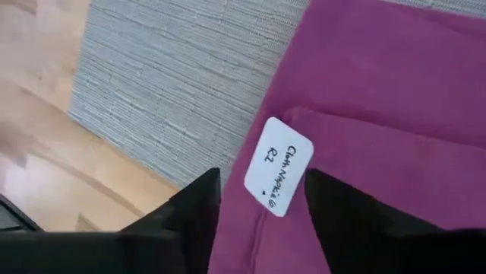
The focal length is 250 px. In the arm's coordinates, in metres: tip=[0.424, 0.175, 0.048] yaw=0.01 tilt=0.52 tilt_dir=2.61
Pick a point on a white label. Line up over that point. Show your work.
White label: pixel (263, 172)
Going straight down, the gripper lands at: (288, 163)
Offset right in the picture ≈ -0.016 m
Offset up in the picture ≈ -0.008 m
Picture right, in the arm's axes = (cos(yaw), sin(yaw)) = (cos(0.01), sin(0.01)) = (1.000, 0.010)
Picture up, in the arm's axes = (-sin(yaw), cos(yaw)) = (-0.010, 1.000)
Move = offset right × picture right + offset up × picture up = -0.016 × (1.000, 0.010) + (-0.008) × (-0.010, 1.000) = (-0.016, -0.008) m
New position = tip + move = (0.424, 0.175) + (-0.016, -0.008) = (0.408, 0.167) m
Distance to move = √((-0.016)² + (-0.008)²) = 0.018 m
Lined up before moving (within 0.02 m)? 0.018 < 0.02, so yes
